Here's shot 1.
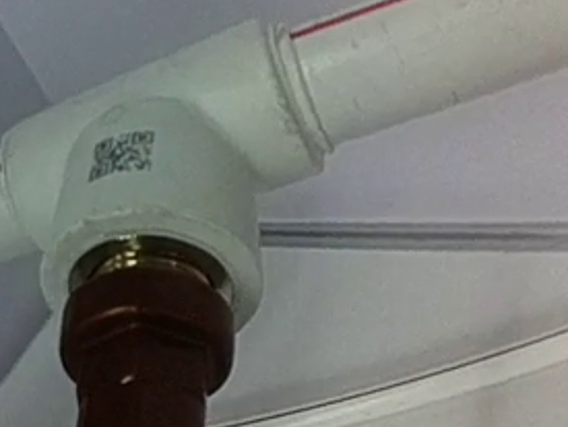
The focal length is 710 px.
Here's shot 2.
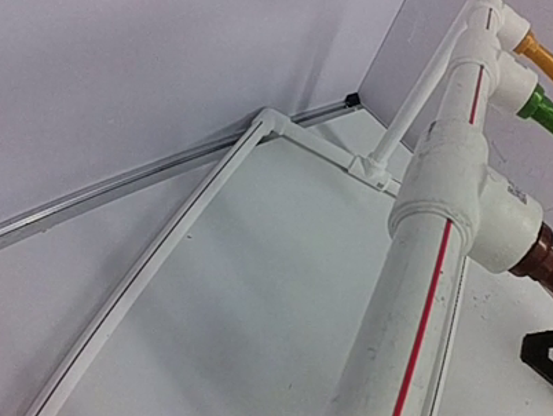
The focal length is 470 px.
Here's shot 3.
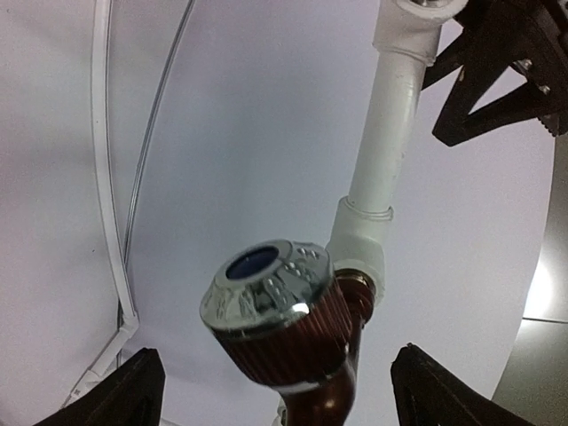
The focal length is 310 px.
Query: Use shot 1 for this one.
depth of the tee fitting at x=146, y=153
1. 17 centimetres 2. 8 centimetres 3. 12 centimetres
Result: 3
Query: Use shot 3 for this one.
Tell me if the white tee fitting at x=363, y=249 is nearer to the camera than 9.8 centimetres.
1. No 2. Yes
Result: 1
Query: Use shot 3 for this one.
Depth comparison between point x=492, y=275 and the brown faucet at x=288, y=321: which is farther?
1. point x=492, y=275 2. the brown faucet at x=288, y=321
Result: 1
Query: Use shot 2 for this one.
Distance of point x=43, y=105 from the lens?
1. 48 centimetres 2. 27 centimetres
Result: 1
